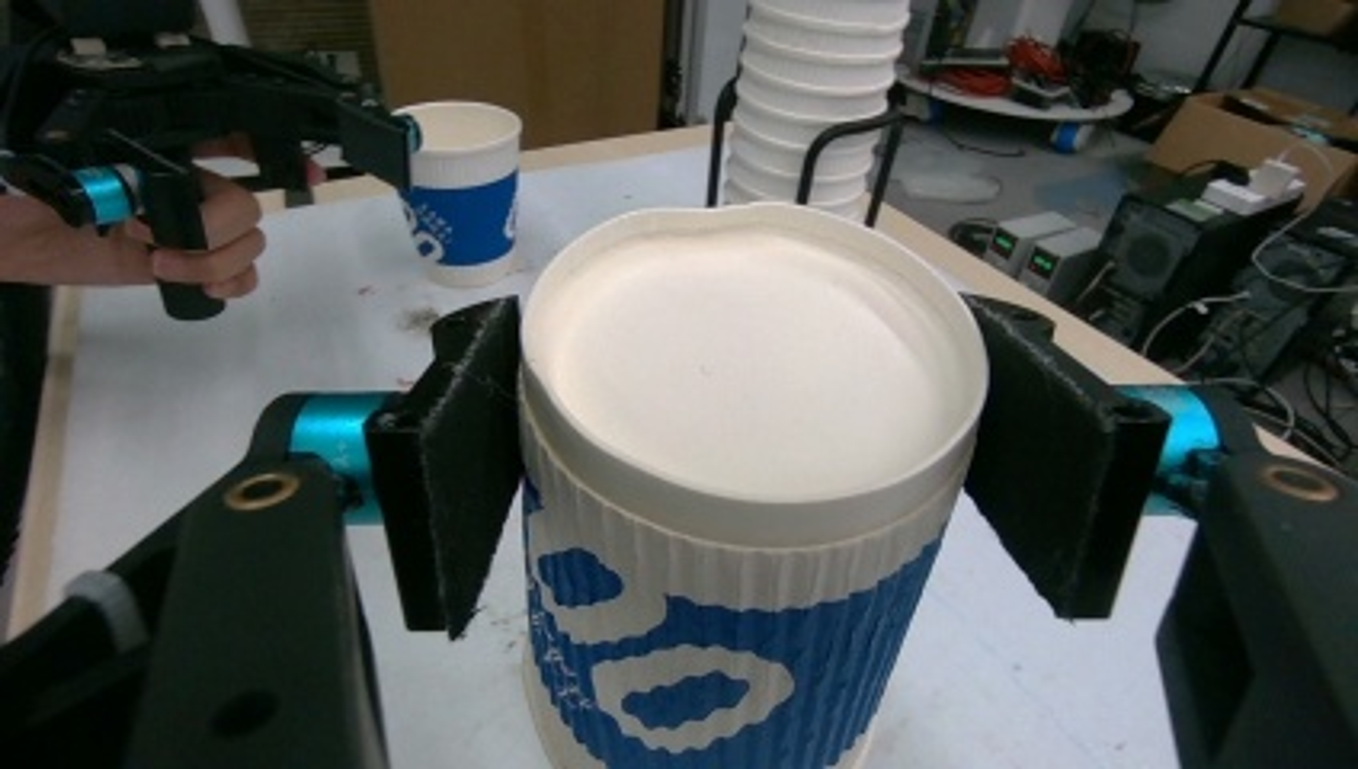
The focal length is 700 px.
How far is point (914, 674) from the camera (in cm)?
25.4
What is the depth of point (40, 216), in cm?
27.2
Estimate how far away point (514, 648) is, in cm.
25.1
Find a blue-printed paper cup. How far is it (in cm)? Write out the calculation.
Pixel: (459, 200)
Edges: (459, 104), (459, 286)
Size in pixels = 286 - 104 = 182 px
Physical size ≈ 10.7 cm
Depth = focal length * physical size / size in pixels = 700 * 10.7 / 182 = 41.2 cm
